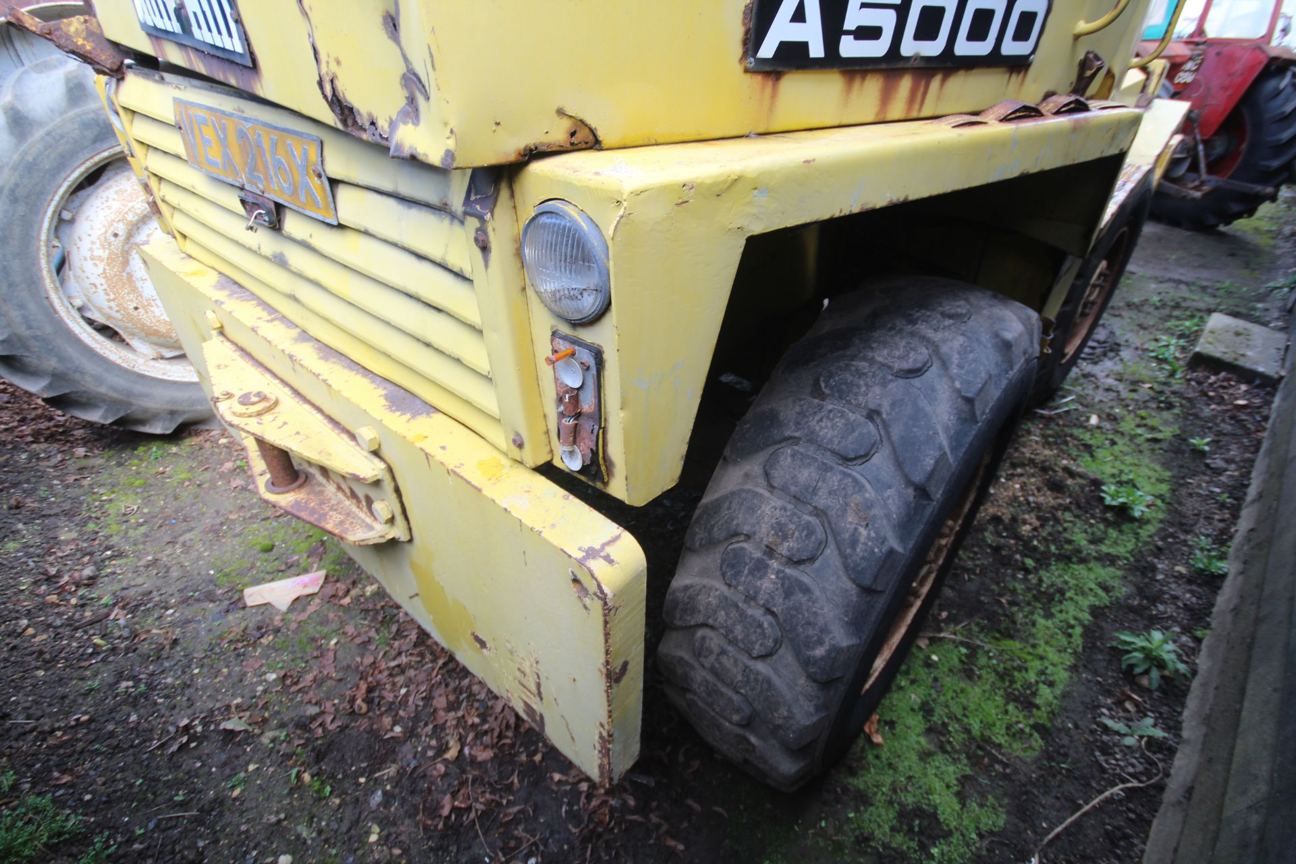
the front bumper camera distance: 1.54 m
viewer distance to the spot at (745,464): 1.48 m
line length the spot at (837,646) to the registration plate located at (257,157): 1.57 m
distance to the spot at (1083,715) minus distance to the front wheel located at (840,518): 0.78 m
